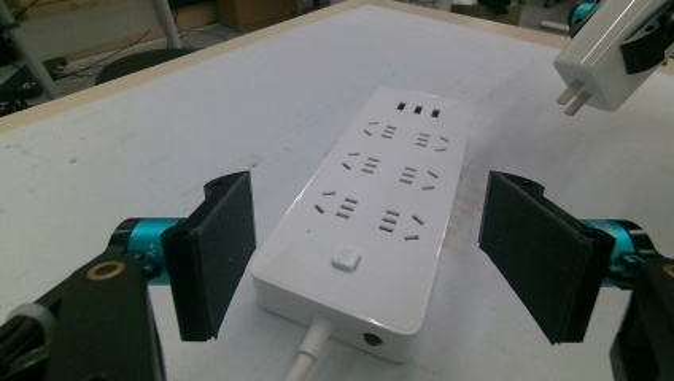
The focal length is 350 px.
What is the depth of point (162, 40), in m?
2.118
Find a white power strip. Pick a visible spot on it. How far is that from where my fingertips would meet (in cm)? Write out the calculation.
Where the fingertips would meet: at (366, 213), depth ≈ 11.4 cm
White power strip: at (382, 197), depth ≈ 20.6 cm
Ahead = object depth - fingertip depth = 20.6 - 11.4 = 9.2 cm
Right of the fingertips ≈ 1.7 cm
Down from the fingertips ≈ -0.3 cm
Distance = √(ahead² + right² + down²) = √(9.2² + 1.7² + (-0.3)²) = 9.4 cm
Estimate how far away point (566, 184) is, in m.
0.259
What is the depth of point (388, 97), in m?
0.296
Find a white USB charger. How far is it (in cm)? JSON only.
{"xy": [608, 51], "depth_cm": 18.3}
